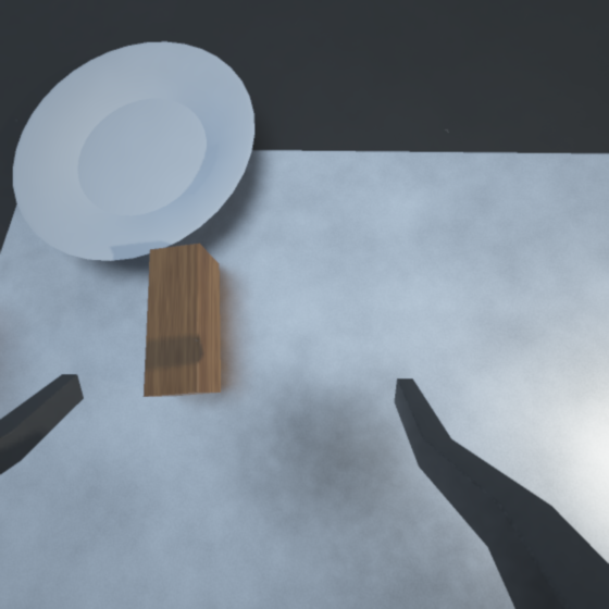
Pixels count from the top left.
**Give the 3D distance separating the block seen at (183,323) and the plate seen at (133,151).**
14.0 cm

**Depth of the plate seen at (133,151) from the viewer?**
22.9 cm

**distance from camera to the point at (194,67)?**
22.9 cm

